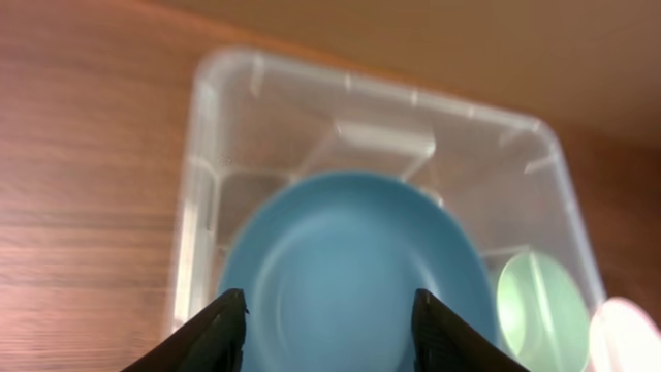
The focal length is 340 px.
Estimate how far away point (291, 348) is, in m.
0.245
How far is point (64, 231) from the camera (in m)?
0.246
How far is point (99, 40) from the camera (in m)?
0.308
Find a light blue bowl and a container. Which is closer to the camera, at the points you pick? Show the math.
Light blue bowl: pixel (349, 242), depth ≈ 28.4 cm
Container: pixel (294, 119), depth ≈ 24.0 cm
Depths: 24.0 < 28.4
Answer: container
